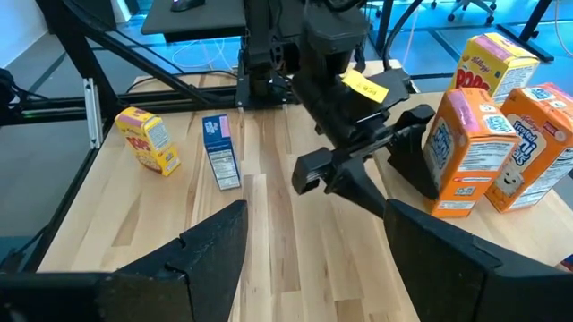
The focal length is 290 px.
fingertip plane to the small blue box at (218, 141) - 34.6 cm
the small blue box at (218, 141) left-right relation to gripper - Left
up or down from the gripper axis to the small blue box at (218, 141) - Down
